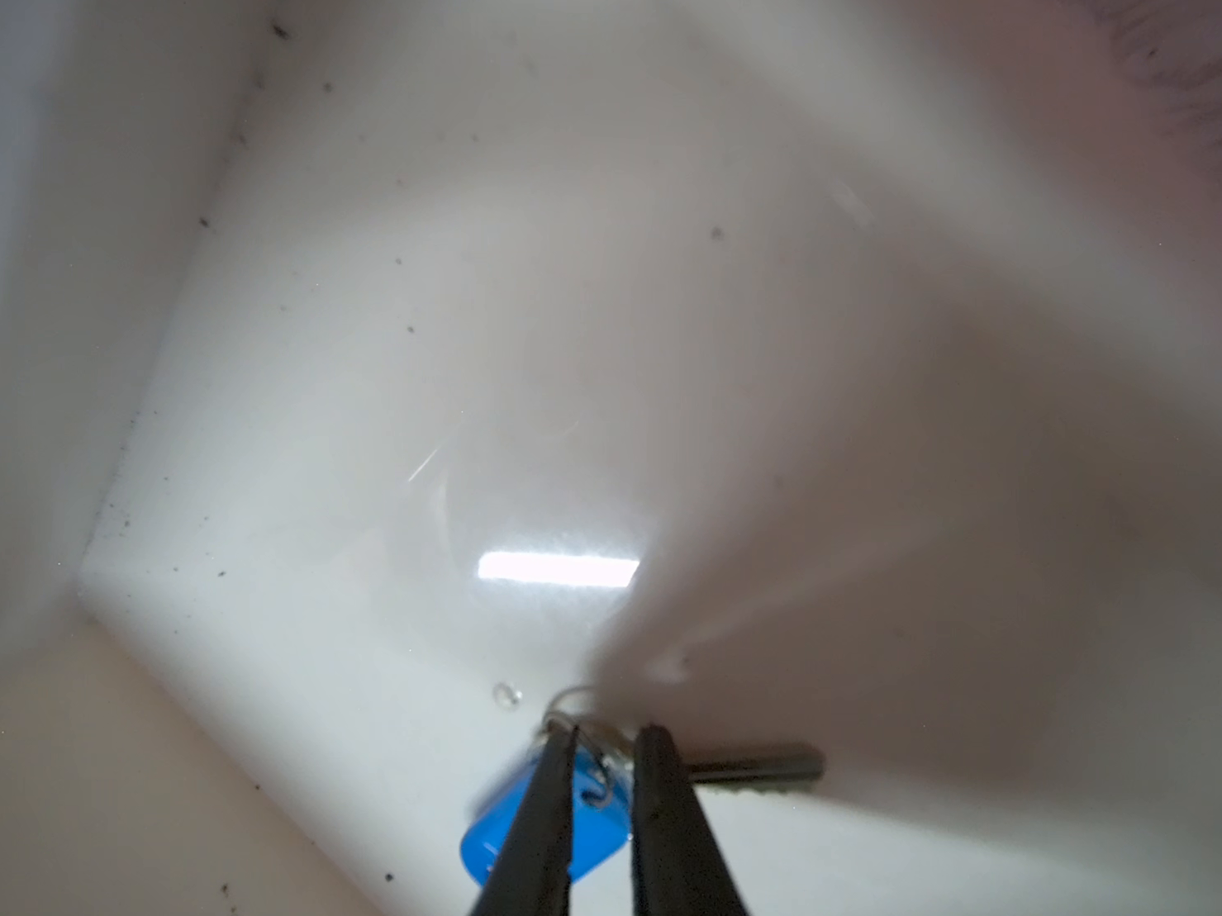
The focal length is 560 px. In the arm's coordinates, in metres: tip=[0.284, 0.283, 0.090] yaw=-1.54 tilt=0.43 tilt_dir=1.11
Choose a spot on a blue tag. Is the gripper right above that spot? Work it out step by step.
Blue tag: pixel (600, 839)
Where the gripper would land: (618, 749)
Error right in the image ≈ -0.003 m
Error up in the image ≈ -0.017 m
Image right, in the arm's axes = (cos(yaw), sin(yaw)) = (cos(-1.54), sin(-1.54)) = (0.031, -1.000)
Image up, in the arm's axes = (-sin(yaw), cos(yaw)) = (1.000, 0.031)
Move = error right * image right + error up * image up = -0.003 * (0.031, -1.000) + (-0.017) * (1.000, 0.031) = (-0.017, 0.002) m
New position = tip + move = (0.284, 0.283) + (-0.017, 0.002) = (0.267, 0.285) m
Length of the move = sqrt((-0.017)^2 + 0.002^2) = 0.017 m
Lined up (within 0.02 m)? 0.017 < 0.02, so yes
